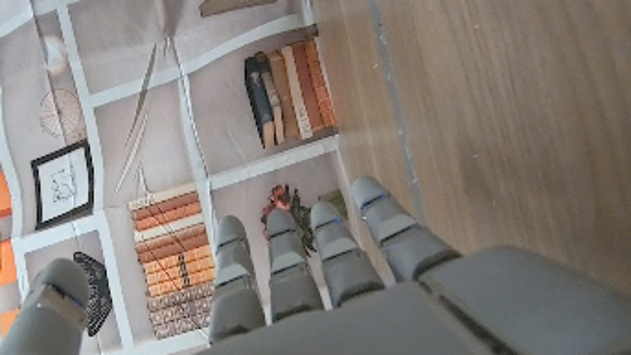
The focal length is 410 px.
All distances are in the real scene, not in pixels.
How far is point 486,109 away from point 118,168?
19.99 inches

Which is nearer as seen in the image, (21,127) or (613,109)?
(613,109)

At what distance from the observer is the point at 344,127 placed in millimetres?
529

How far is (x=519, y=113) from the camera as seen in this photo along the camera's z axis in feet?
0.562

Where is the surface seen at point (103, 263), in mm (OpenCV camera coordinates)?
(-300, 113, 529)

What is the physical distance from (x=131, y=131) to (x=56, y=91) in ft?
0.433

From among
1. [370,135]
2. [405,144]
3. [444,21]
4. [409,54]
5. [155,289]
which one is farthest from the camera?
[155,289]

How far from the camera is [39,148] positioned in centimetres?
55.6

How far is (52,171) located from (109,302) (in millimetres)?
207

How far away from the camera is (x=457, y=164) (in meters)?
0.232

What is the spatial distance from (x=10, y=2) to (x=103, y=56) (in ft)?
0.586

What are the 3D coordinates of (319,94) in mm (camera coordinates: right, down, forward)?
(0, -104, 590)

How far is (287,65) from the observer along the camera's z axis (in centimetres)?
59.0

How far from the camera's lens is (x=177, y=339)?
51.9 cm

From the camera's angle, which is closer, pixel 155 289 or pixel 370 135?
pixel 370 135

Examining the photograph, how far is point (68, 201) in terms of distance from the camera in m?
0.545

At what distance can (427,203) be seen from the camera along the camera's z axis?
286 millimetres

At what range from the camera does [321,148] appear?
1.895ft

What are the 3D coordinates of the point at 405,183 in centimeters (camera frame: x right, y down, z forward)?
(6.3, 0.5, 32.6)

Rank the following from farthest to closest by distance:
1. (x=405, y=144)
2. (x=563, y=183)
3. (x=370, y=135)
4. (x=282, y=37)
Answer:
(x=282, y=37) → (x=370, y=135) → (x=405, y=144) → (x=563, y=183)

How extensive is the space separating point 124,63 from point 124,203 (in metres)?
0.197

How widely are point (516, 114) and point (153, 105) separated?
52.0 centimetres

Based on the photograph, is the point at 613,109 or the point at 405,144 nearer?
the point at 613,109
